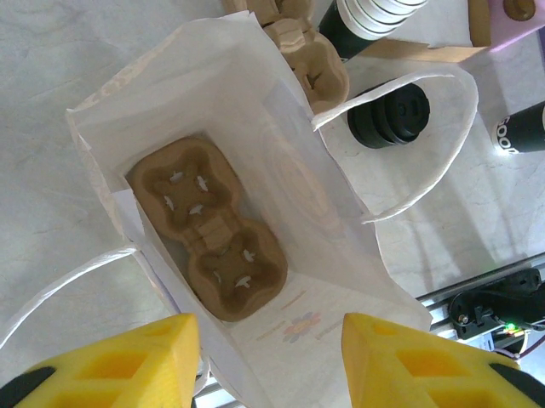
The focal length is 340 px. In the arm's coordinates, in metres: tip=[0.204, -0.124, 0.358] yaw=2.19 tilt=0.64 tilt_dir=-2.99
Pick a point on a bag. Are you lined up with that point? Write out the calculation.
Bag: at (281, 119)
Spot straight below the gripper: (183, 263)
Offset right in the image: about 0.047 m
Offset up in the image: about 0.107 m
Image right, in the arm's axes = (cos(yaw), sin(yaw)) = (cos(2.19), sin(2.19)) = (-0.580, 0.814)
Image up, in the arm's axes = (-sin(yaw), cos(yaw)) = (-0.814, -0.580)
Move = offset right * image right + offset up * image up = 0.047 * (-0.580, 0.814) + 0.107 * (-0.814, -0.580) = (-0.114, -0.024) m
Goal = tip + move = (0.204, -0.124) + (-0.114, -0.024) = (0.090, -0.148) m
Distance to move = sqrt((-0.114)^2 + (-0.024)^2) = 0.116 m
Lined up (within 0.02 m)? 0.116 >= 0.02, so no
